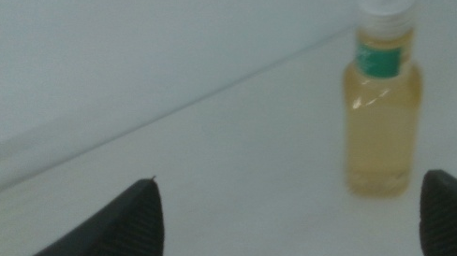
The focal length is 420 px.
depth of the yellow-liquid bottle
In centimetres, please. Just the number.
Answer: 32.6
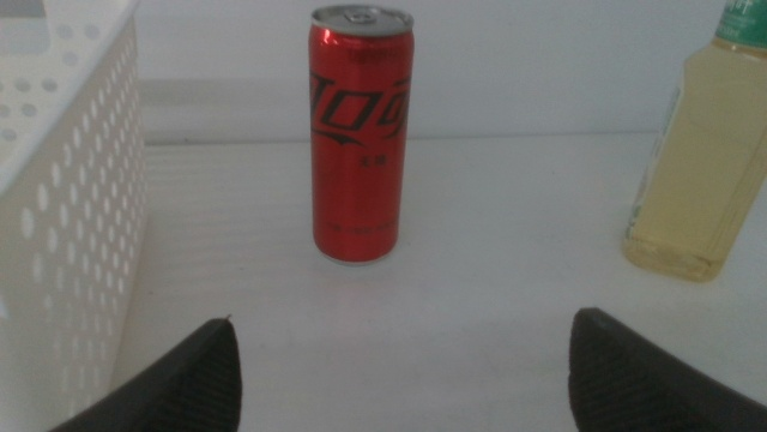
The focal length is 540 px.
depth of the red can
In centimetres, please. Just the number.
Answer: 28.7
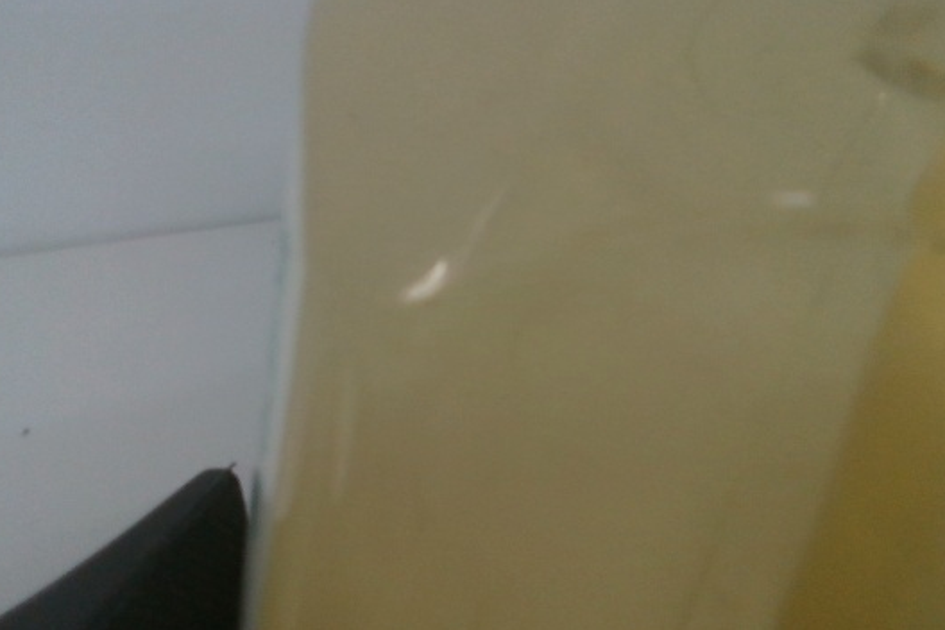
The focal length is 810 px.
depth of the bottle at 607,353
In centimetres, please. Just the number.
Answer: 27.7
